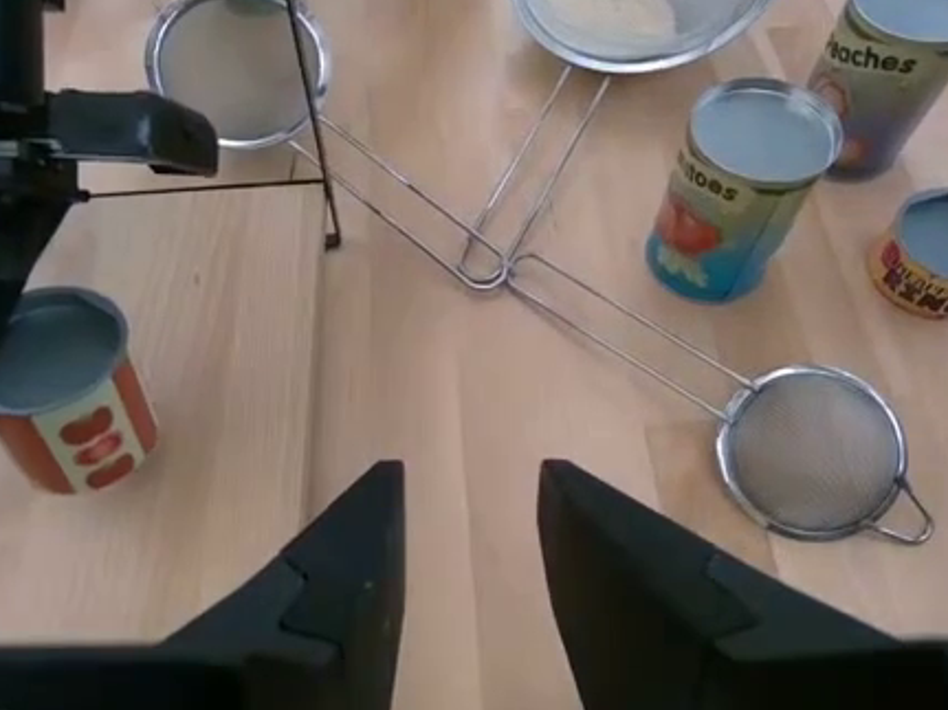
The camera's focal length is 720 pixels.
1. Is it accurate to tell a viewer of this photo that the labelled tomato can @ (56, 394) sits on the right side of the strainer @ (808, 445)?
no
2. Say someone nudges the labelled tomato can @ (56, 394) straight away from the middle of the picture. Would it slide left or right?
left
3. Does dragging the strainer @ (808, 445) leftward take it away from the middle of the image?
no
